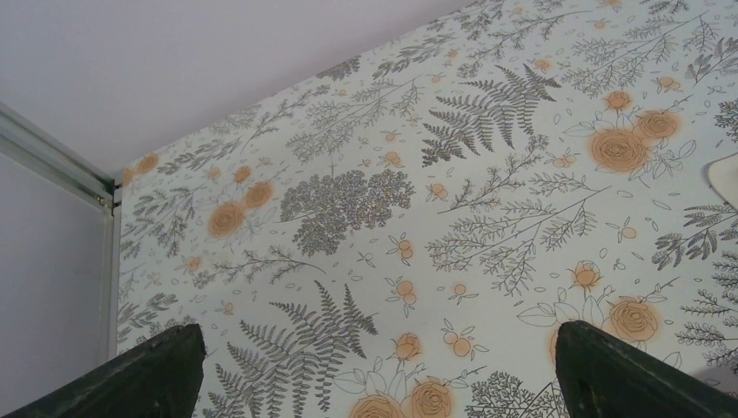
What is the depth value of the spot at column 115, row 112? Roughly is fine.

0.43 meters

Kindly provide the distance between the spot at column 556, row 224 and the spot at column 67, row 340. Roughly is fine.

0.46 meters

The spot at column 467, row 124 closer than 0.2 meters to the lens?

no

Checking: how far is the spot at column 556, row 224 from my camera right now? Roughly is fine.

0.29 meters

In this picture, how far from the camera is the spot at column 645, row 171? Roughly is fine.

0.30 meters

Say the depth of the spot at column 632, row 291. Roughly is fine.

0.26 meters

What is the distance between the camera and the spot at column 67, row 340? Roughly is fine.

0.36 meters

